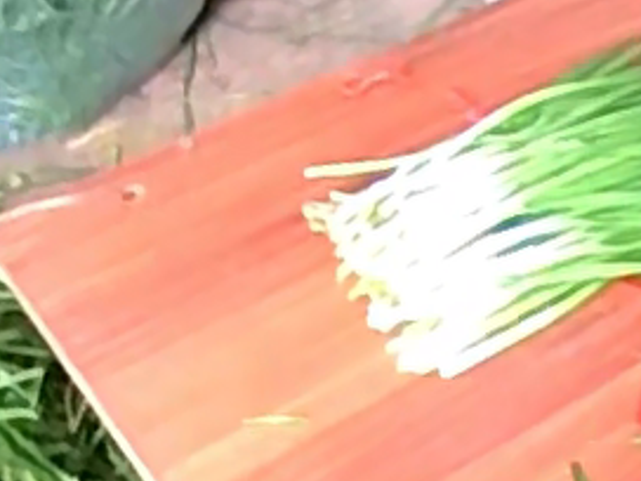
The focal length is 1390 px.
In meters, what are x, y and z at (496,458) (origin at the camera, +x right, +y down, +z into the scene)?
(0.077, 0.096, 0.609)

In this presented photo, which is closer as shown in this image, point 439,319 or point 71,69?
point 439,319

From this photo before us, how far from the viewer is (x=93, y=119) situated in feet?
4.477

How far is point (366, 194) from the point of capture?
2.256 feet

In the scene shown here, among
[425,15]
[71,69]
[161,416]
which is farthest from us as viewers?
[425,15]

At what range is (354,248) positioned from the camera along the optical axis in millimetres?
679

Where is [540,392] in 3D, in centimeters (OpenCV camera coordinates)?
(10.4, 7.2, 65.2)

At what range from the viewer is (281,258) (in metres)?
0.737

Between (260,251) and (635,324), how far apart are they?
0.669 ft

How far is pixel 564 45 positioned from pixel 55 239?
0.337 meters

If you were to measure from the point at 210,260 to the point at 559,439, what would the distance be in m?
0.226

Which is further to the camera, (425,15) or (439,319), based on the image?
(425,15)

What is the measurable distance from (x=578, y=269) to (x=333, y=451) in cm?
14.7

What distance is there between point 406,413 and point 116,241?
21.2 centimetres

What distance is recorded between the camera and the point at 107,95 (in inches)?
53.78

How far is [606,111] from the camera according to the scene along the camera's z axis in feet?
2.236

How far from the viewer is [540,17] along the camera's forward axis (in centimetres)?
87.8

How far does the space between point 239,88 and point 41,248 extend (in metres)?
0.653

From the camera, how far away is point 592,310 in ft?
2.190

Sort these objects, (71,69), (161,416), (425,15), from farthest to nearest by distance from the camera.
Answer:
(425,15) → (71,69) → (161,416)

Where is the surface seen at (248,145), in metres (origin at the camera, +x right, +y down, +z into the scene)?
(-0.041, -0.055, 0.811)

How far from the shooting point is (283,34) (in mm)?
1463
